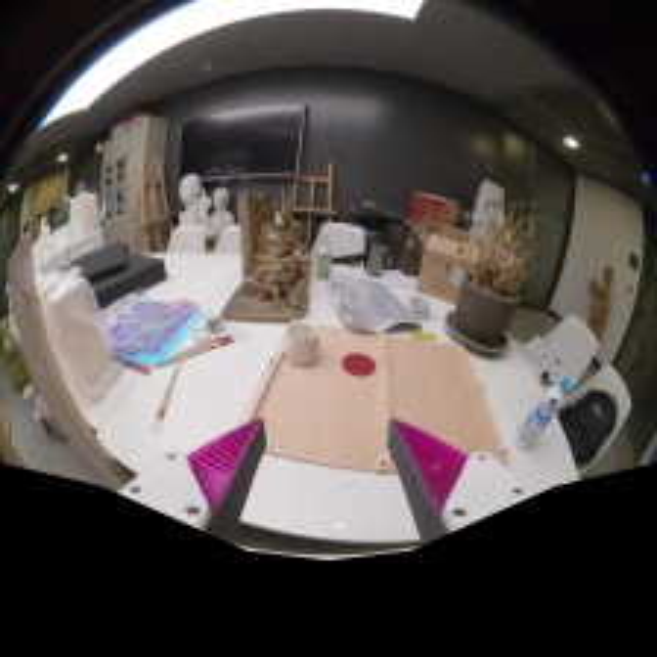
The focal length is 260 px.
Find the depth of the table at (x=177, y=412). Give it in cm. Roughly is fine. 47 centimeters
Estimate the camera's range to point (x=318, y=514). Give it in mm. 331 millimeters
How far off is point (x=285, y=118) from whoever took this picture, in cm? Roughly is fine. 191 centimeters
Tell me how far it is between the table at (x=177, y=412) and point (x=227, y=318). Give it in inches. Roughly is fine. 15 inches
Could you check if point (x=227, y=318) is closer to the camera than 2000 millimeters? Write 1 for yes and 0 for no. 1
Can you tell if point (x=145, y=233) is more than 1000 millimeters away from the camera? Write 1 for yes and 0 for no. 1
